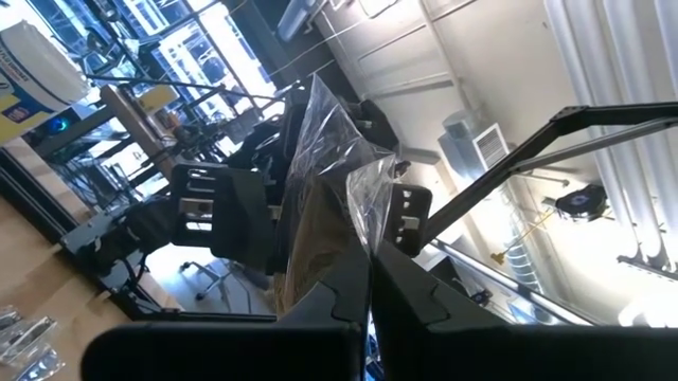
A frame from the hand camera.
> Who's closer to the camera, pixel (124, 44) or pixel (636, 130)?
pixel (636, 130)
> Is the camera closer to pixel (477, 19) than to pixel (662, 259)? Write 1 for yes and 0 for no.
0
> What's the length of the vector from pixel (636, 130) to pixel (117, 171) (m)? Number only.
3.11
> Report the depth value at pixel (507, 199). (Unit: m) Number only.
3.38
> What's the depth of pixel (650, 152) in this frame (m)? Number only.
1.78
